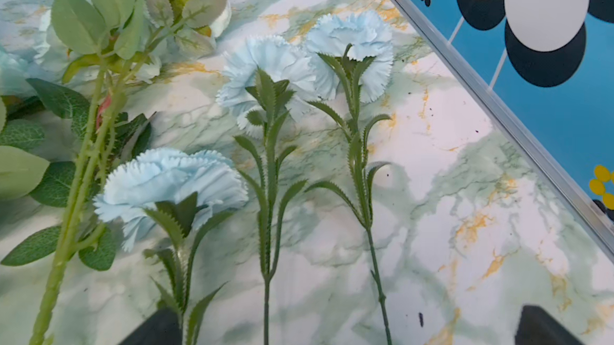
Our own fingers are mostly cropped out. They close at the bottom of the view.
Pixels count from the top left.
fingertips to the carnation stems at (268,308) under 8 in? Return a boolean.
true

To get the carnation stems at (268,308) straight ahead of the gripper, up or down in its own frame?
down

